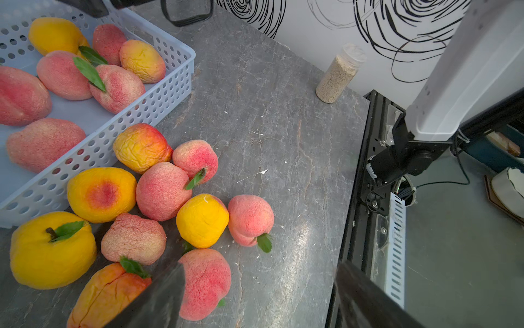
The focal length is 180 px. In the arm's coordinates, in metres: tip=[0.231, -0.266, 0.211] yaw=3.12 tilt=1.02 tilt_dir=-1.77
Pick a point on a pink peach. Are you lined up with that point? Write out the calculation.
Pink peach: pixel (205, 283)
Where the gripper would land if lowered vertically: (227, 274)
Gap right in the image ≈ -0.024 m
Gap up in the image ≈ -0.008 m
Image right, in the arm's axes = (cos(yaw), sin(yaw)) = (cos(3.12), sin(3.12)) = (-1.000, 0.022)
Image up, in the arm's axes = (-sin(yaw), cos(yaw)) = (-0.022, -1.000)
Move = gap right · image right + gap up · image up = -0.024 · (-1.000, 0.022) + (-0.008) · (-0.022, -1.000) = (0.024, 0.007) m
New position = tip + move = (0.231, -0.266) + (0.024, 0.007) = (0.255, -0.259) m
Distance to move = √(0.024² + 0.007²) = 0.025 m
Lined up (within 0.02 m)? 0.025 ≥ 0.02, so no
